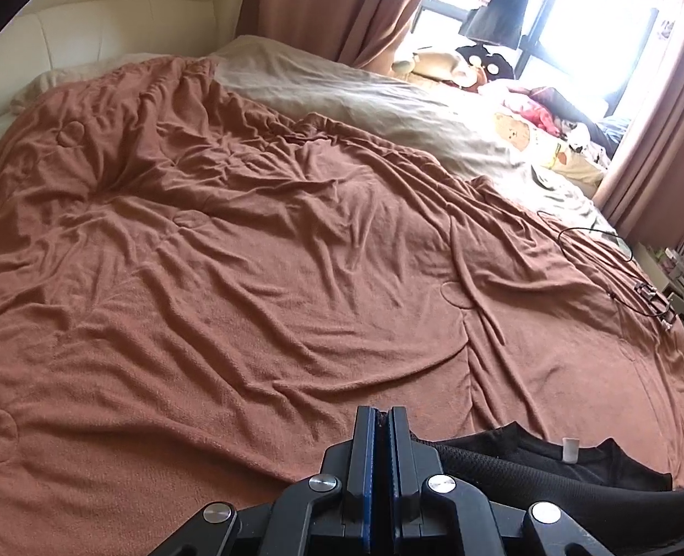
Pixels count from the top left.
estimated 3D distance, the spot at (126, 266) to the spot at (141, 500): 259mm
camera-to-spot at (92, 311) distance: 274mm
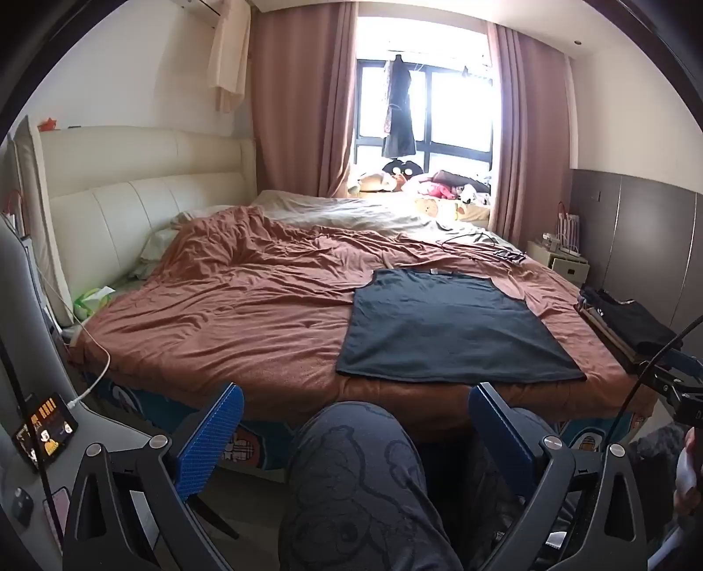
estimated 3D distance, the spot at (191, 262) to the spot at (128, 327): 375mm
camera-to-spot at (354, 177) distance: 1818mm
